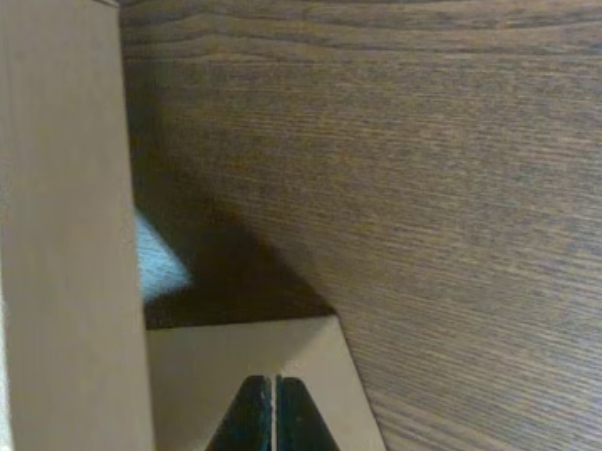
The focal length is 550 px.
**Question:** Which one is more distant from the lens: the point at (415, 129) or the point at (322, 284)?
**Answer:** The point at (322, 284), it's more distant.

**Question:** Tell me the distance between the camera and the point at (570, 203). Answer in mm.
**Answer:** Estimated at 157 millimeters.

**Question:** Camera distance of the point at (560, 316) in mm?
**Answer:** Approximately 171 millimeters.

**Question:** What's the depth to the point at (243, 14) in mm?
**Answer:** About 192 millimeters from the camera.

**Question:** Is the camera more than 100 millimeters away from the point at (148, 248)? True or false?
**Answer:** True.

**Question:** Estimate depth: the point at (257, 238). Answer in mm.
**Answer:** I'd estimate 228 millimeters.

